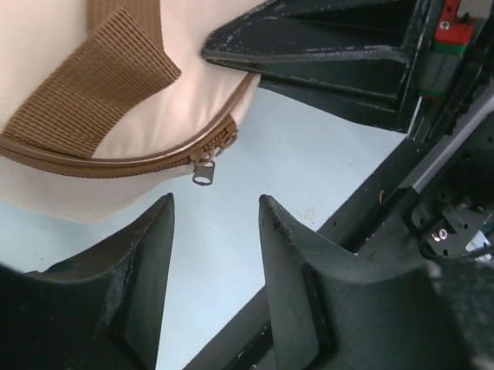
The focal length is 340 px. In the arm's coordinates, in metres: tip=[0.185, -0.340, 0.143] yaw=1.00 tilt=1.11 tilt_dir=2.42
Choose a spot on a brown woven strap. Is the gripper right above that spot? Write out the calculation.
Brown woven strap: pixel (121, 66)
Spot straight below the gripper: (169, 219)
Error right in the image ≈ -0.042 m
Error up in the image ≈ 0.040 m
Image right, in the arm's axes = (cos(yaw), sin(yaw)) = (cos(1.00), sin(1.00)) = (0.540, 0.841)
Image up, in the arm's axes = (-sin(yaw), cos(yaw)) = (-0.841, 0.540)
Move = error right · image right + error up · image up = -0.042 · (0.540, 0.841) + 0.040 · (-0.841, 0.540) = (-0.056, -0.014) m
New position = tip + move = (0.185, -0.340) + (-0.056, -0.014) = (0.129, -0.354) m
Length of the move = √((-0.056)² + (-0.014)²) = 0.058 m
Lined up (within 0.02 m)? 0.058 ≥ 0.02, so no
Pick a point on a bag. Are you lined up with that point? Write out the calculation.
Bag: pixel (82, 99)
Spot straight below the gripper: (169, 219)
Error right in the image ≈ -0.054 m
Error up in the image ≈ 0.031 m
Image right, in the arm's axes = (cos(yaw), sin(yaw)) = (cos(1.00), sin(1.00)) = (0.540, 0.841)
Image up, in the arm's axes = (-sin(yaw), cos(yaw)) = (-0.841, 0.540)
Move = error right · image right + error up · image up = -0.054 · (0.540, 0.841) + 0.031 · (-0.841, 0.540) = (-0.055, -0.029) m
New position = tip + move = (0.185, -0.340) + (-0.055, -0.029) = (0.130, -0.369) m
Length of the move = √((-0.055)² + (-0.029)²) = 0.062 m
Lined up (within 0.02 m)? 0.062 ≥ 0.02, so no
